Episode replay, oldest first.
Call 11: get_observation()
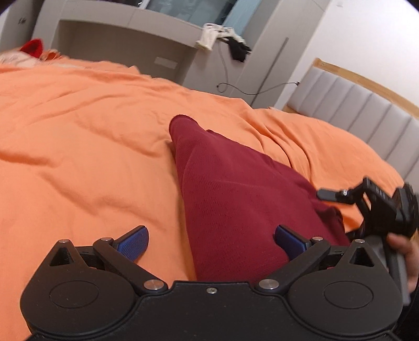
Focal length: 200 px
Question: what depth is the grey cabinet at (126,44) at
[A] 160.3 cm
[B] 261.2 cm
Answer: A

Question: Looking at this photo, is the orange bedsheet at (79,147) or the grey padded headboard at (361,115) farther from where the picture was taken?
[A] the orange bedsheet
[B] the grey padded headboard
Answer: B

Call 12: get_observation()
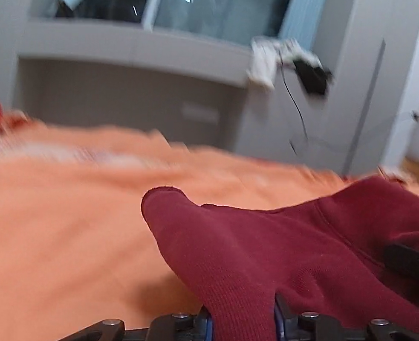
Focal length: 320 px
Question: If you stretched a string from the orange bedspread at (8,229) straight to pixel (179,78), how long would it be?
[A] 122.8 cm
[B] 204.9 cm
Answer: B

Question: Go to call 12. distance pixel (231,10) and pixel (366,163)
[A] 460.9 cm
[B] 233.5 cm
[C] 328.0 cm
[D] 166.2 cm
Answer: D

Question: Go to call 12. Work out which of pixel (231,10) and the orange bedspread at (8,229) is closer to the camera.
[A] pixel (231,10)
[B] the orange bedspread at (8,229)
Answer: B

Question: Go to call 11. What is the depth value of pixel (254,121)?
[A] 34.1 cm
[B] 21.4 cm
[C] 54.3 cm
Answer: C

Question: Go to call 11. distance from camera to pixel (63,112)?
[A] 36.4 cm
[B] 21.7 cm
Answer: B

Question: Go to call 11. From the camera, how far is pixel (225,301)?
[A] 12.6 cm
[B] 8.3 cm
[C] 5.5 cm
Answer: C

